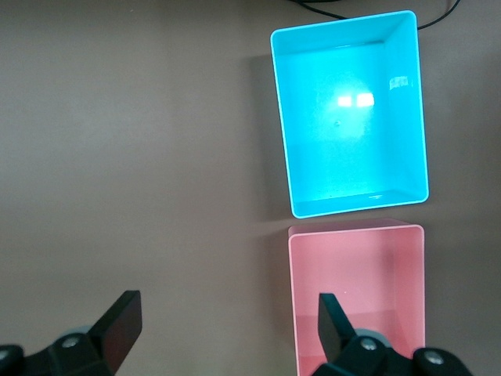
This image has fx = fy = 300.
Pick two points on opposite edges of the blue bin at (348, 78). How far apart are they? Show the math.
Real size ≈ 25.2 cm
Opposite edges: (281, 123), (422, 106)
Apparent size = sqrt((422 - 281)^2 + (123 - 106)^2) = 142 px
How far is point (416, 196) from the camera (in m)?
0.55
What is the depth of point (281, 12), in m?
0.59
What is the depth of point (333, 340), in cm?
12.1
